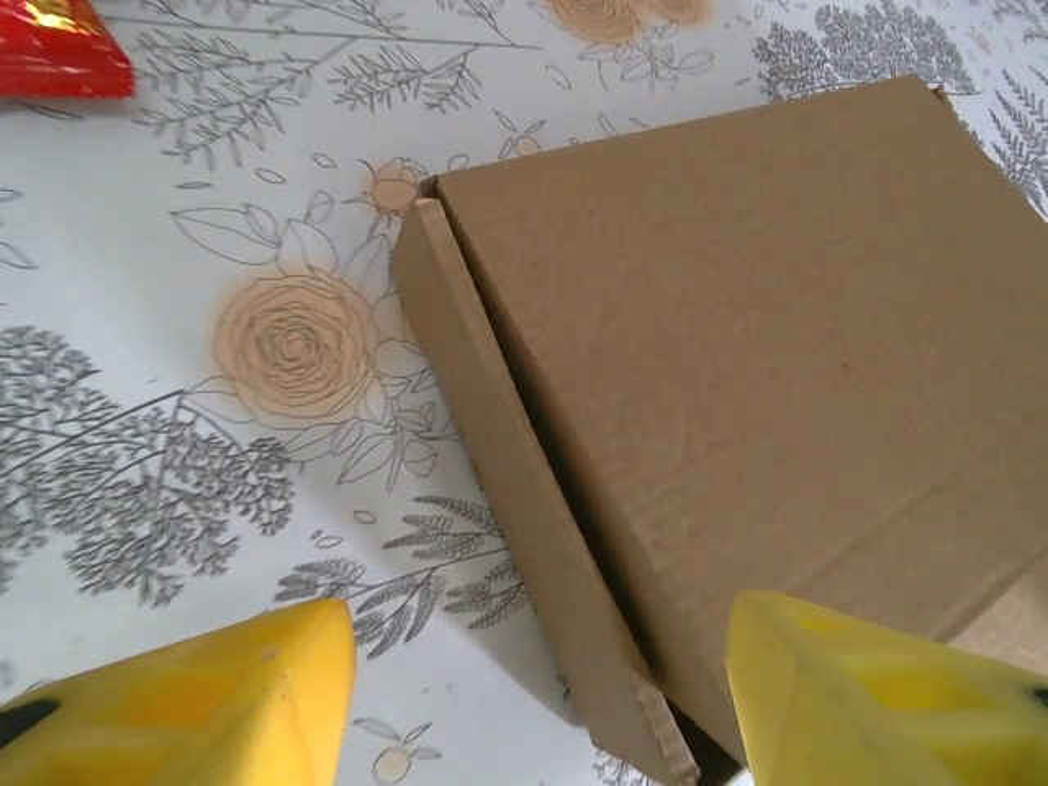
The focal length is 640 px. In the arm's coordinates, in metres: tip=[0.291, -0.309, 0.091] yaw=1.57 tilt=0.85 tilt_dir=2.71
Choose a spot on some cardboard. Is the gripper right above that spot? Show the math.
Cardboard: pixel (737, 347)
Spot straight below the gripper: (414, 613)
Offset right in the image: about 0.061 m
Offset up in the image: about 0.059 m
Image right, in the arm's axes = (cos(yaw), sin(yaw)) = (cos(1.57), sin(1.57)) = (0.001, 1.000)
Image up, in the arm's axes = (-sin(yaw), cos(yaw)) = (-1.000, 0.001)
Move = offset right * image right + offset up * image up = 0.061 * (0.001, 1.000) + 0.059 * (-1.000, 0.001) = (-0.059, 0.061) m
Goal = tip + move = (0.291, -0.309) + (-0.059, 0.061) = (0.232, -0.248) m
Length of the move = sqrt((-0.059)^2 + 0.061^2) = 0.085 m
Lined up (within 0.02 m)? 0.085 >= 0.02, so no
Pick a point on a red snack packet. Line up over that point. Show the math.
Red snack packet: pixel (59, 53)
Spot straight below the gripper: (414, 613)
Offset right in the image: about -0.091 m
Offset up in the image: about 0.123 m
Image right, in the arm's axes = (cos(yaw), sin(yaw)) = (cos(1.57), sin(1.57)) = (0.001, 1.000)
Image up, in the arm's axes = (-sin(yaw), cos(yaw)) = (-1.000, 0.001)
Move = offset right * image right + offset up * image up = -0.091 * (0.001, 1.000) + 0.123 * (-1.000, 0.001) = (-0.123, -0.091) m
Goal = tip + move = (0.291, -0.309) + (-0.123, -0.091) = (0.168, -0.400) m
Length of the move = sqrt((-0.123)^2 + (-0.091)^2) = 0.153 m
Already lined up (within 0.02 m)? 0.153 >= 0.02, so no
